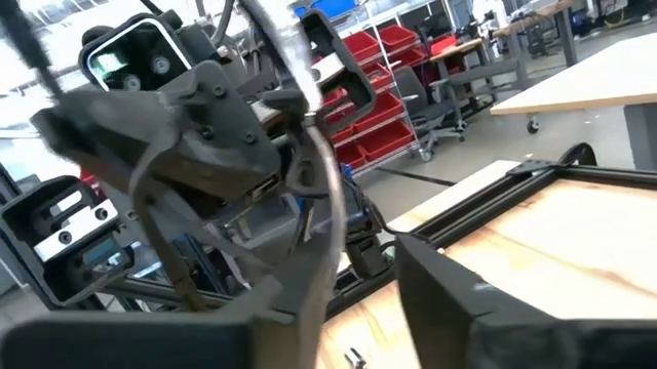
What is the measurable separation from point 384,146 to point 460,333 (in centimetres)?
366.9

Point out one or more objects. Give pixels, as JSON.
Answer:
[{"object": "wire", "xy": [337, 195]}]

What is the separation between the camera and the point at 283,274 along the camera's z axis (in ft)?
0.242

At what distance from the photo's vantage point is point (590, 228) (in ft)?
1.406

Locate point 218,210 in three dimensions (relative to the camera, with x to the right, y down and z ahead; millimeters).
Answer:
(-49, 11, 145)

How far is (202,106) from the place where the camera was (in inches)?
5.42

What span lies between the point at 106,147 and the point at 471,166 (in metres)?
3.151

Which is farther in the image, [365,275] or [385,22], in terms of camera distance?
[385,22]

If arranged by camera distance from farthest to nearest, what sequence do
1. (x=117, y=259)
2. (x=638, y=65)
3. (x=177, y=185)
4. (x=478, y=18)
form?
1. (x=478, y=18)
2. (x=638, y=65)
3. (x=117, y=259)
4. (x=177, y=185)

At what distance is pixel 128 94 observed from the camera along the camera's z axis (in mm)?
98

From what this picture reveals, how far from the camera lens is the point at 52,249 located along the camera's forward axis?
15.8 centimetres

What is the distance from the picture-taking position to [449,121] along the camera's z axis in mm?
4143

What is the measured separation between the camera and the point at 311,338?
0.248ft

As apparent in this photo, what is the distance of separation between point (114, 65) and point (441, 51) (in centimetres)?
406.3

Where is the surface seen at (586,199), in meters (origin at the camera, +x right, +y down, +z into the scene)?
(0.382, 0.019, 0.489)

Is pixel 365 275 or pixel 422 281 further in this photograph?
pixel 365 275

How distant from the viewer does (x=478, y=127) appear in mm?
3972

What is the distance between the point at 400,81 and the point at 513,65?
1088mm
